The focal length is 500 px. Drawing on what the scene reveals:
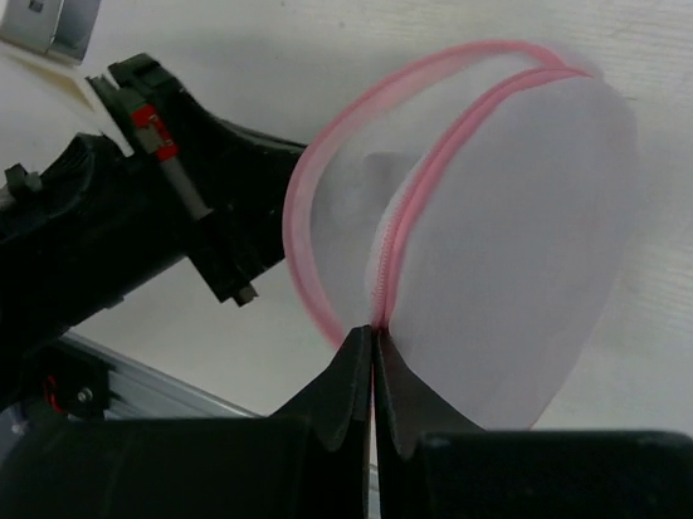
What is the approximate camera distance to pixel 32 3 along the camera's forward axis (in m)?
0.15

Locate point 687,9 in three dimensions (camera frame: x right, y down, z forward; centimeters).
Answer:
(14.9, -11.0, 20.5)

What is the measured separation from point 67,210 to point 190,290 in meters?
0.21

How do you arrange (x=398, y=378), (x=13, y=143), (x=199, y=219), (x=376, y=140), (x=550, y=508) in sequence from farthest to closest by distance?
(x=13, y=143), (x=376, y=140), (x=199, y=219), (x=398, y=378), (x=550, y=508)

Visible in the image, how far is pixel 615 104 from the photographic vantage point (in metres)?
0.23

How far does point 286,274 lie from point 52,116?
0.24 metres

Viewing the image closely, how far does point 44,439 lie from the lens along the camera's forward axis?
3.5 cm

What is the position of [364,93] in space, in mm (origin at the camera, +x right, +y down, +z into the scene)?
(10, -95, 282)

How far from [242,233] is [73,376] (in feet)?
1.20

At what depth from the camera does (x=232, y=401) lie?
41.2cm

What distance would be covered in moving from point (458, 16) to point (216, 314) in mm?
270

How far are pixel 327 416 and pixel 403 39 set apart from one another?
23.8cm

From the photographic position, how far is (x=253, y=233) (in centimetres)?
21.9

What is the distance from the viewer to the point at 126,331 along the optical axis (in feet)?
1.46

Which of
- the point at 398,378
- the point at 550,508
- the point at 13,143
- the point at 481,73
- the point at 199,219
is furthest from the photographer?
the point at 13,143

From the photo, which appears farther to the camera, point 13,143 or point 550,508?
point 13,143

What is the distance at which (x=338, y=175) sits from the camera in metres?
0.25

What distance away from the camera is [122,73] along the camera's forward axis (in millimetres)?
191

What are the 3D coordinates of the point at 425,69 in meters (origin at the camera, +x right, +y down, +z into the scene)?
(0.043, -0.102, 0.263)

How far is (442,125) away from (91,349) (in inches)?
15.24

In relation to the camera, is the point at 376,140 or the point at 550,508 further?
the point at 376,140

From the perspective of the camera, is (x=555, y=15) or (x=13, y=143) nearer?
(x=555, y=15)

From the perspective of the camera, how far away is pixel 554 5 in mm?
228
